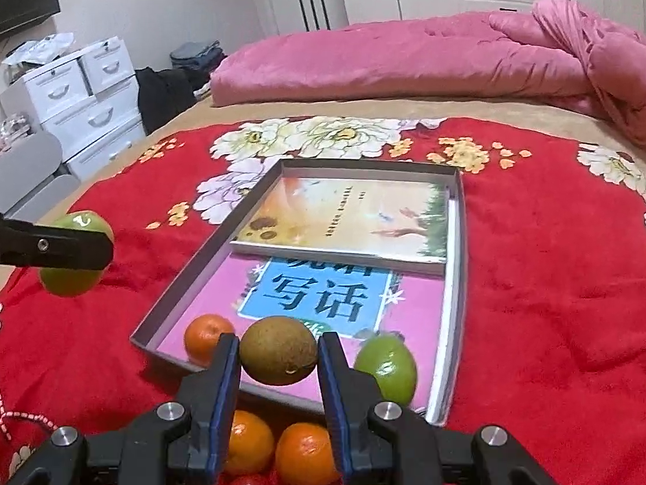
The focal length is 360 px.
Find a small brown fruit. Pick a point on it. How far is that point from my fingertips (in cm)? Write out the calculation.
Where the fingertips would meet: at (284, 349), depth ≈ 12.9 cm
Small brown fruit: at (276, 346), depth ≈ 10.8 cm
Forward = object depth − fingertip depth = 10.8 − 12.9 = -2.1 cm
Right of the fingertips ≈ -0.2 cm
Down from the fingertips ≈ -0.7 cm
Distance = √(forward² + right² + down²) = √((-2.1)² + (-0.2)² + (-0.7)²) = 2.2 cm
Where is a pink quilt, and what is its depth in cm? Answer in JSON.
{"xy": [498, 56], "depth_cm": 55.3}
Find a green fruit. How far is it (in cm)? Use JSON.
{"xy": [382, 357], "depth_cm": 18.8}
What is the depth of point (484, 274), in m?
0.261
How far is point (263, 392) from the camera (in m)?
0.195
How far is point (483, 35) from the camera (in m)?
0.824
